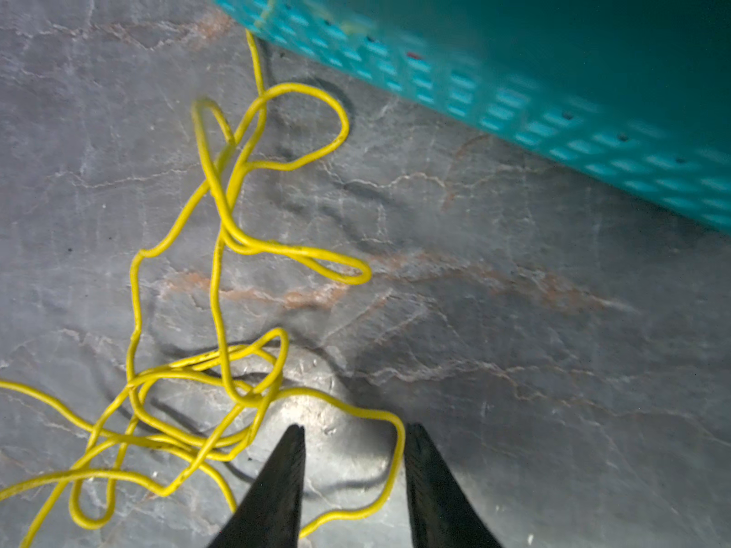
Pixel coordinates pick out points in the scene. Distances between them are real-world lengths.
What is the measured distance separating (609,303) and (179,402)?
0.548 feet

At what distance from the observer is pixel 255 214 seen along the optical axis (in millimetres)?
122

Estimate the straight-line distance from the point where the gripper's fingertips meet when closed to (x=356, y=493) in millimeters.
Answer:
40

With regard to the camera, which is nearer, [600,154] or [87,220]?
[600,154]

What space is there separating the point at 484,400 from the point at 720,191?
8.1 centimetres

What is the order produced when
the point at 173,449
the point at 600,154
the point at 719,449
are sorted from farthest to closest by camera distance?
the point at 173,449 > the point at 719,449 > the point at 600,154

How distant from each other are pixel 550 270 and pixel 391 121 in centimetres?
7.5

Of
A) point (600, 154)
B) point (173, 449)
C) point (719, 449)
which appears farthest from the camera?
point (173, 449)

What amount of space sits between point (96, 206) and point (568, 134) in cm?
17.8

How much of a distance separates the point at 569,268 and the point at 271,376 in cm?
10.5

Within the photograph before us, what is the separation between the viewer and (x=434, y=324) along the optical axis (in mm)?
114

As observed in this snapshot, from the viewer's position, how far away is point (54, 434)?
0.140m

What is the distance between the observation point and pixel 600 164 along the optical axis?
0.272ft

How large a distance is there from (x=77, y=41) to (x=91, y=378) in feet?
0.468

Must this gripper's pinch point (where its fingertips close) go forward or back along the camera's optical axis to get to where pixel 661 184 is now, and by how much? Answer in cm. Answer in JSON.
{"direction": "back", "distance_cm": 1.9}

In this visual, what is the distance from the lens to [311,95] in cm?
11.7

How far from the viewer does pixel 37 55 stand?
0.134m

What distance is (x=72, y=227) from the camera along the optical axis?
13.4cm

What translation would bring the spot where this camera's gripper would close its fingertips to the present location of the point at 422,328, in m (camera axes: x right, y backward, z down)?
(0.025, -0.018, -0.029)

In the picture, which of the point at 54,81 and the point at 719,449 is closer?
the point at 719,449

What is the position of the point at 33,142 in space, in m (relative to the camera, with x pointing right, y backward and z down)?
(-0.155, -0.136, -0.058)

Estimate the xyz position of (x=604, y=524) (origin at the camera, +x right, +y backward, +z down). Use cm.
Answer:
(8.0, -10.9, 7.9)

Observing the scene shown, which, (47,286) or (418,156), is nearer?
(418,156)

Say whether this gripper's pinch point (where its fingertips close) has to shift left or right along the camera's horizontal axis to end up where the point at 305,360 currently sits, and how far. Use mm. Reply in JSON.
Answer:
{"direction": "left", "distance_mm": 19}

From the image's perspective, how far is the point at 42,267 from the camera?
0.451 feet

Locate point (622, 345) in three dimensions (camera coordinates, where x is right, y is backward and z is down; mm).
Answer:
(85, -106, 22)

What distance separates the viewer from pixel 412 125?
0.112 m
